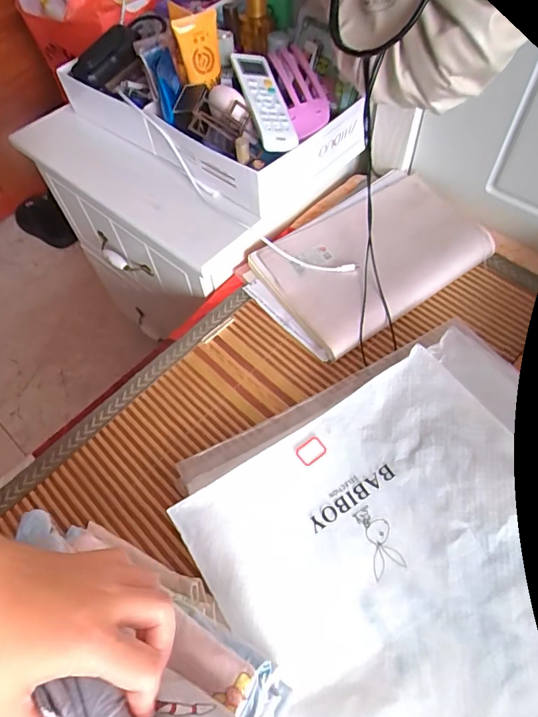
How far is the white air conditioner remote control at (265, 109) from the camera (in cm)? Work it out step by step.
Edges: (245, 53), (284, 153)
Physical size across the view: about 12.5 cm
Apparent size = sqrt((284 - 245)^2 + (153 - 53)^2) = 107 px
Focal length: about 440 px
Depth = focal length * physical size / apparent size = 440 * 12.5 / 107 = 51.4 cm
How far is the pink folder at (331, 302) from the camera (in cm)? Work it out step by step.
Edges: (273, 318), (448, 201)
Physical size across the view: about 26.8 cm
Apparent size = sqrt((448 - 273)^2 + (318 - 201)^2) = 211 px
Depth = focal length * physical size / apparent size = 440 * 26.8 / 211 = 55.9 cm
